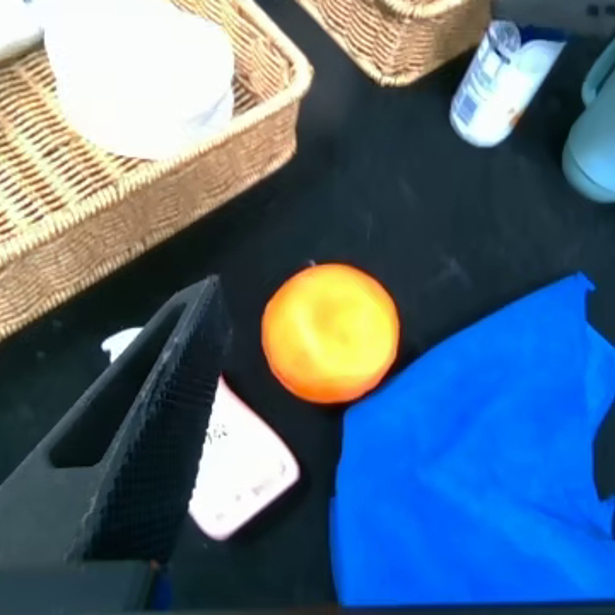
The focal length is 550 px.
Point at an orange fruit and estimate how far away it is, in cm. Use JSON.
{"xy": [330, 313], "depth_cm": 28.2}
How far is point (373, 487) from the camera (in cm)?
27.1
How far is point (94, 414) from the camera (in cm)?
8.4
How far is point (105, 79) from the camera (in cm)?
30.1
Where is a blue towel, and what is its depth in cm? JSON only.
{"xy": [474, 518], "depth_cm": 27.9}
